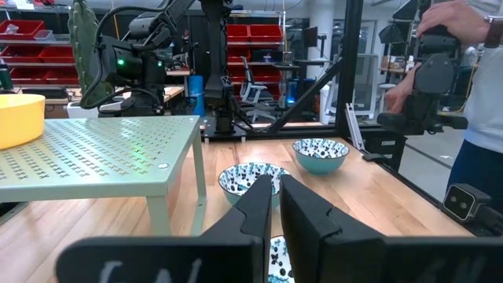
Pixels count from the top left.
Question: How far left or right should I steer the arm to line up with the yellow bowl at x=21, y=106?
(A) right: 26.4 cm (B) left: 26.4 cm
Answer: B

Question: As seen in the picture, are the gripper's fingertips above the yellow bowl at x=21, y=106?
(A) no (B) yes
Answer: A

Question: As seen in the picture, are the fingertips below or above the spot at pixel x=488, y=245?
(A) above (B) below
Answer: A

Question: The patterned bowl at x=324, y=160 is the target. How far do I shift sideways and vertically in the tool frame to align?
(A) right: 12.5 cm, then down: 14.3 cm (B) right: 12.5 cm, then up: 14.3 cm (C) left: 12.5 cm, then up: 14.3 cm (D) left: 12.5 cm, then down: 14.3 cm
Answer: A

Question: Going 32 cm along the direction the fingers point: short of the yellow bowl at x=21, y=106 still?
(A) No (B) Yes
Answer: A

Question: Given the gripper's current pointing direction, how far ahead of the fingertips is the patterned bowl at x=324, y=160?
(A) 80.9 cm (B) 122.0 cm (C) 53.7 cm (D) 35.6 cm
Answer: D

